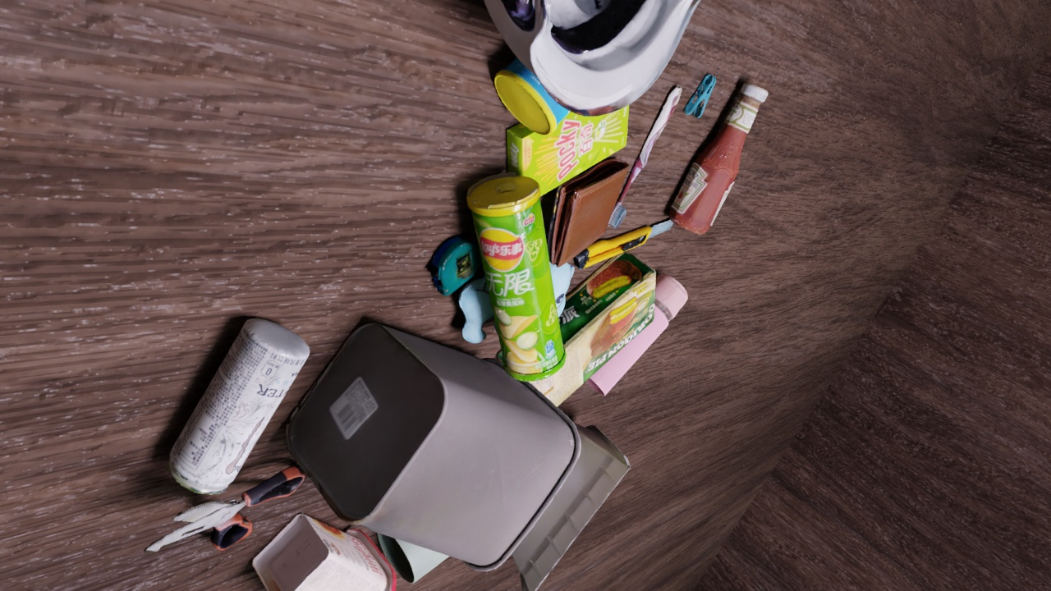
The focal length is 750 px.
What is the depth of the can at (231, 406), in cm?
63.4
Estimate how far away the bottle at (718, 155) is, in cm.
101.6
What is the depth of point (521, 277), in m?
0.739
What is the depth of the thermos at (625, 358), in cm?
112.7
